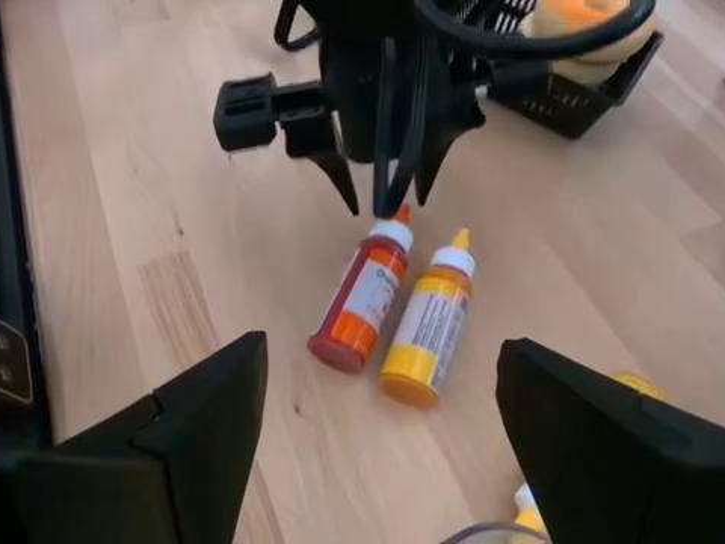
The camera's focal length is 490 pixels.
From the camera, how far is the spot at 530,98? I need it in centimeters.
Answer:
40.0 cm
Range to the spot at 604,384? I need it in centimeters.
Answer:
7.9 cm
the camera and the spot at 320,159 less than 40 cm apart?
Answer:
Yes
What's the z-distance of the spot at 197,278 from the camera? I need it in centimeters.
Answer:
31.3 cm
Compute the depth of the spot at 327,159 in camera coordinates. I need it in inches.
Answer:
11.1 in
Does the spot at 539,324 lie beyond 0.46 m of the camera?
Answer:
No
